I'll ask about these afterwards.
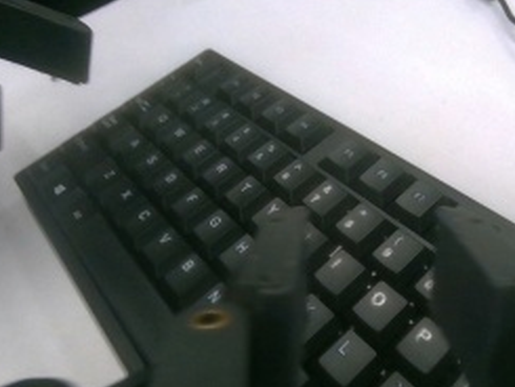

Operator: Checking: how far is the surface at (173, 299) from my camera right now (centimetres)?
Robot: 16.6 centimeters.
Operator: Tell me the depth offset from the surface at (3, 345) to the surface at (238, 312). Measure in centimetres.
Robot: -13.1 centimeters.
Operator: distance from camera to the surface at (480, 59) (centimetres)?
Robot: 23.2 centimeters.
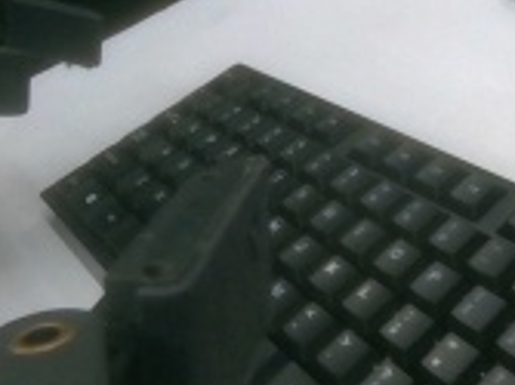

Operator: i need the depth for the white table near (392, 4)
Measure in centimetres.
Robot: 41.8 centimeters.
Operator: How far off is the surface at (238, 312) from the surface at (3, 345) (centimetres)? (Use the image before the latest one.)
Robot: 17.0 centimeters.
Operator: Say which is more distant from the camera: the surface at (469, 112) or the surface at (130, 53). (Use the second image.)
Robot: The surface at (130, 53).
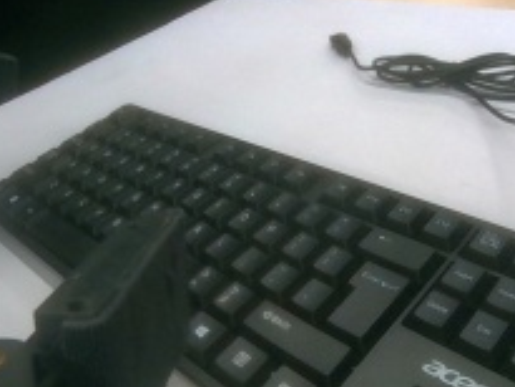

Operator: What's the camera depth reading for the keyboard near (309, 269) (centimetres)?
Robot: 23.0 centimeters.
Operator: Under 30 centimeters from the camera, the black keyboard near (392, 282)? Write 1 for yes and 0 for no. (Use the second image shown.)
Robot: 1
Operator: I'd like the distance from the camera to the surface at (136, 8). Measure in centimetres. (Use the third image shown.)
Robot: 83.6 centimeters.
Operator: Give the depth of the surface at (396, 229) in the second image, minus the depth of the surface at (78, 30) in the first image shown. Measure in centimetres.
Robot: 4.9 centimeters.
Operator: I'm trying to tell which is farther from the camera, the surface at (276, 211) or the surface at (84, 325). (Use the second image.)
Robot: The surface at (276, 211).
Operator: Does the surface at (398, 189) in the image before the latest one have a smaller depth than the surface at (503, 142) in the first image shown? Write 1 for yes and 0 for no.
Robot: 0
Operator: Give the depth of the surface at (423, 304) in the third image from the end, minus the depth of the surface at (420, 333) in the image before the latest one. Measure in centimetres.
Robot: -6.8 centimeters.
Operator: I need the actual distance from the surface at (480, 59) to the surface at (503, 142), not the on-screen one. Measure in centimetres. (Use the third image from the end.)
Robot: 6.3 centimeters.
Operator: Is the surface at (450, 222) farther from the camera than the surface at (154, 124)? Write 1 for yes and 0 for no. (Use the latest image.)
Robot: 0
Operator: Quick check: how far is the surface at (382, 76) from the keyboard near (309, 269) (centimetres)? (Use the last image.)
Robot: 20.5 centimeters.
